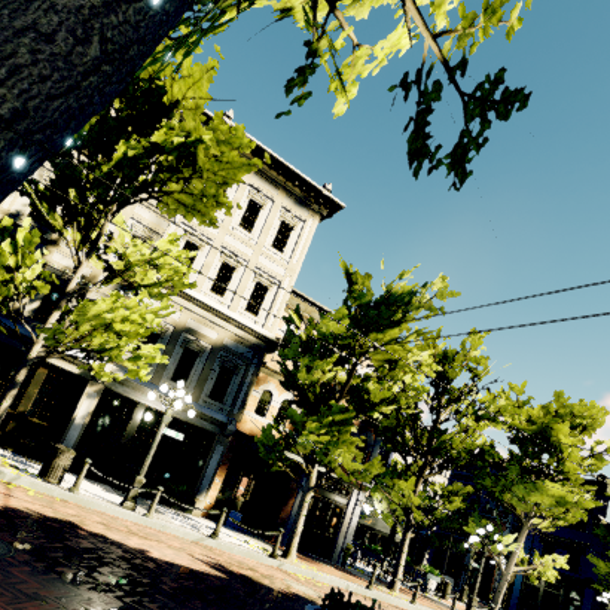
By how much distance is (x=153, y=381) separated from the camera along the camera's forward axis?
53.5 feet

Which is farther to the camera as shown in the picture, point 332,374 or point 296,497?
point 296,497

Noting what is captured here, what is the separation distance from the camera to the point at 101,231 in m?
12.7

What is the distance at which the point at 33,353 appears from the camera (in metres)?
11.6

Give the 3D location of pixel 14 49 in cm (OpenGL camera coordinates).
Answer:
(-69, 59, -114)

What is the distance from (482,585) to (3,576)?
43687mm

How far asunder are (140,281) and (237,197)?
7772mm

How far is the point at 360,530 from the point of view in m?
43.9

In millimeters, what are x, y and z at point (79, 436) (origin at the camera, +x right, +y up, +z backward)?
(-7421, -4354, -14684)

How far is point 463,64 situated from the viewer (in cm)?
454

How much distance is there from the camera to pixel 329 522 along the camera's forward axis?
20.7m

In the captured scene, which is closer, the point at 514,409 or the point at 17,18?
the point at 17,18

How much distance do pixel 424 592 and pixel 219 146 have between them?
21197mm

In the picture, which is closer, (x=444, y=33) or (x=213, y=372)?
(x=444, y=33)

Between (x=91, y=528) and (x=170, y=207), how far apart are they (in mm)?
8255

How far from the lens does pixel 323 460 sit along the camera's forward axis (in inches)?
560

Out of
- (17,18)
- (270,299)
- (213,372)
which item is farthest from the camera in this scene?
(270,299)

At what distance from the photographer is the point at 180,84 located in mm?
10773

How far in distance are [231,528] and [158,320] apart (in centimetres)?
944

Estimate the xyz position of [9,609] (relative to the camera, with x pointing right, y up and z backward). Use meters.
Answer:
(-2.75, -2.84, -3.94)

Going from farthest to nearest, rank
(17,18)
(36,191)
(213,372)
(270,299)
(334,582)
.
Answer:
(270,299) → (213,372) → (334,582) → (36,191) → (17,18)

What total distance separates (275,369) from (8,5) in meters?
18.6

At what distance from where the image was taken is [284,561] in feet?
44.0
